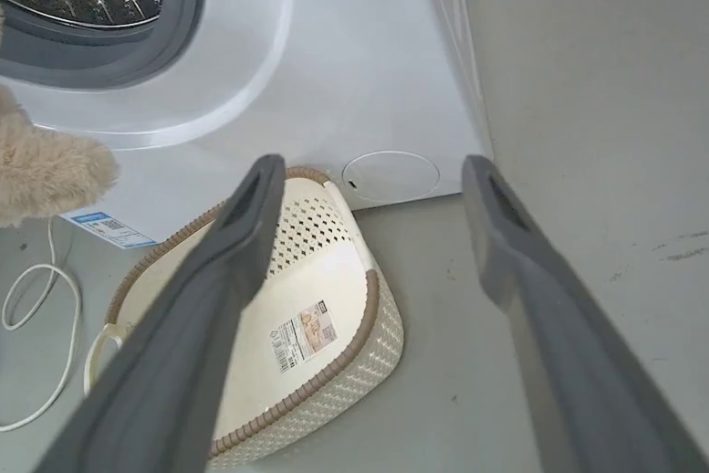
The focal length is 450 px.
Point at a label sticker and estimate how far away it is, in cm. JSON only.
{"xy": [303, 336], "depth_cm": 60.0}
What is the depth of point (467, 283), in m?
0.568
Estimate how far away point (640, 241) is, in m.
0.507
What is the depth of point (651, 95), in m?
0.589
